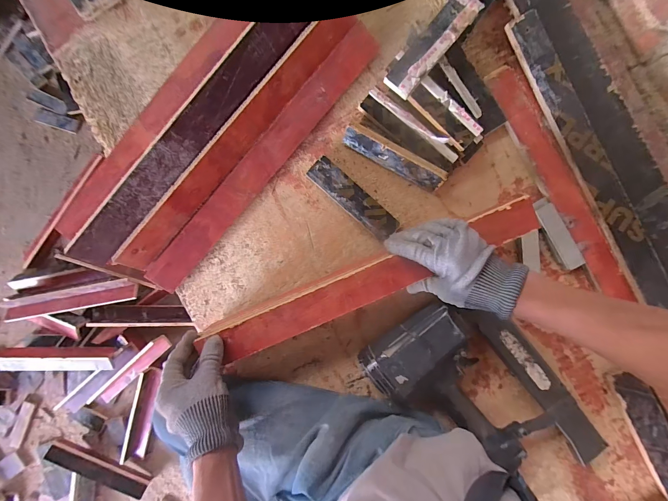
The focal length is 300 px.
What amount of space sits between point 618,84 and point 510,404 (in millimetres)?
518

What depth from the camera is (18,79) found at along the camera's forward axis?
3.486ft

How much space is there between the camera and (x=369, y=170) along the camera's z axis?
47.0 centimetres

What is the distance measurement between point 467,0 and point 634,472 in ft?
2.488

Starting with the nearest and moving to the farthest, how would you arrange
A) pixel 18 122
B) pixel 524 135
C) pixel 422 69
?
pixel 422 69 → pixel 524 135 → pixel 18 122

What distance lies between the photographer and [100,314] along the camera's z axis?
3.420 feet

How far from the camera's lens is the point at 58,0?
0.475 m

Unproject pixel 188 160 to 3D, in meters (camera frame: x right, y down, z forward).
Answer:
(-0.208, -0.129, 0.426)

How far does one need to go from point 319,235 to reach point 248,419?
0.935ft

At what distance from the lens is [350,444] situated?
391mm

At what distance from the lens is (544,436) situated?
482 millimetres

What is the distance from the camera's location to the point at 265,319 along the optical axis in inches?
16.55

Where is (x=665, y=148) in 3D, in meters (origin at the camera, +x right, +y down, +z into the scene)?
(0.509, -0.157, 0.456)

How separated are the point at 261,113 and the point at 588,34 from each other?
0.498 m

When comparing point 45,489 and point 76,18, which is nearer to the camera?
point 76,18

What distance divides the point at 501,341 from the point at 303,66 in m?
0.489

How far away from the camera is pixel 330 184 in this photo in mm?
460

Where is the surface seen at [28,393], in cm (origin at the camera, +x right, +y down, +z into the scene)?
(-113.1, 53.1, 110.3)

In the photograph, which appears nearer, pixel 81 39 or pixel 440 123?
pixel 440 123

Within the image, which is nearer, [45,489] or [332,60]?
[332,60]

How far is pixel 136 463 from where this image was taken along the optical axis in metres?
1.104

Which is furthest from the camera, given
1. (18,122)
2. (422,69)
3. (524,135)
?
(18,122)

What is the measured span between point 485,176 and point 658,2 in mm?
316
